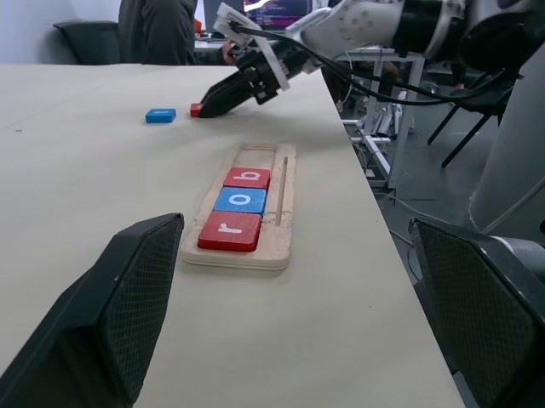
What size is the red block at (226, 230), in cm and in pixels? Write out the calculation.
Real span: about 3.1 cm
Opposite edges: (202, 229), (258, 233)
Apparent span = sqrt((258 - 202)^2 + (233 - 229)^2) = 56 px
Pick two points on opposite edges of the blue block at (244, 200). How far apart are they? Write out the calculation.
Real span: about 3.0 cm
Opposite edges: (218, 198), (264, 202)
Apparent span = sqrt((264 - 218)^2 + (202 - 198)^2) = 46 px
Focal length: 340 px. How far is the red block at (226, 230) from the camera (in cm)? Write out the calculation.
Depth = focal length * real span / apparent span = 340 * 3.1 / 56 = 18.8 cm
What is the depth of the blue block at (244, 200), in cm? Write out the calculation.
Depth = focal length * real span / apparent span = 340 * 3.0 / 46 = 22.2 cm
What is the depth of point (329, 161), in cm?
29.3
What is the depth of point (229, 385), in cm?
11.8
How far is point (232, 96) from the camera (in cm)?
37.8
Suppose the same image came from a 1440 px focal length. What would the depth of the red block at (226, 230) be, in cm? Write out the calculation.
Depth = focal length * real span / apparent span = 1440 * 3.1 / 56 = 79.7 cm
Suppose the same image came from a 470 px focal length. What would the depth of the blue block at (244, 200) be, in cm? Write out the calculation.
Depth = focal length * real span / apparent span = 470 * 3.0 / 46 = 30.7 cm
